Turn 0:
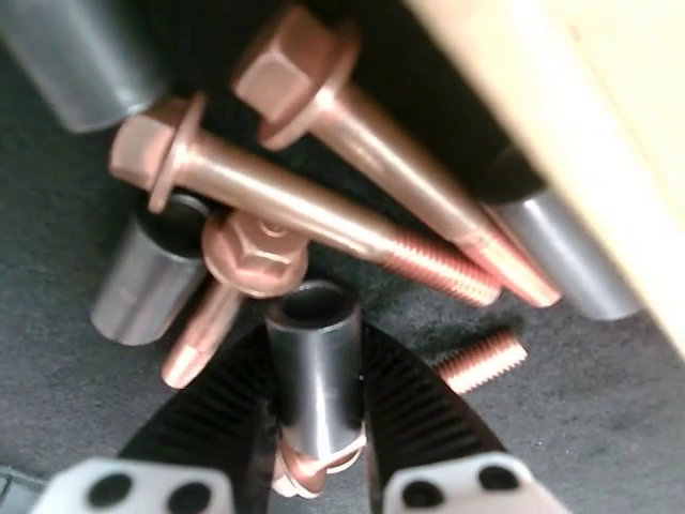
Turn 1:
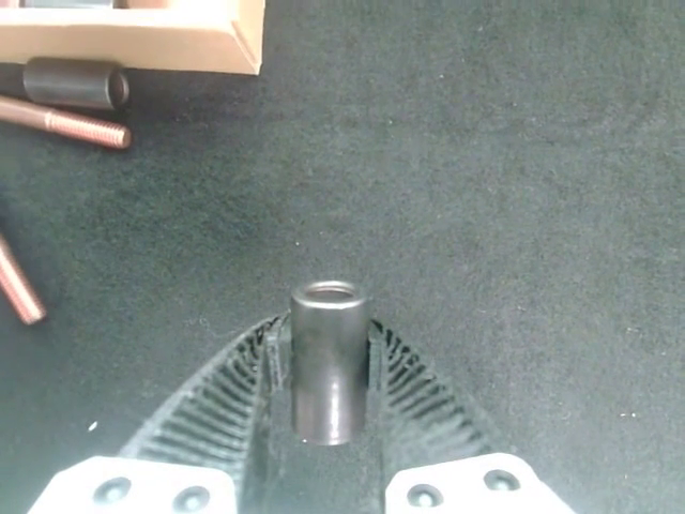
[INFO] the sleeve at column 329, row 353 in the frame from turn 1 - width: 0.019 m.
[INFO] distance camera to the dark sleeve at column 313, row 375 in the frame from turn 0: 0.099 m.
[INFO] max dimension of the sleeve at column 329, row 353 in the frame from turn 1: 0.042 m.
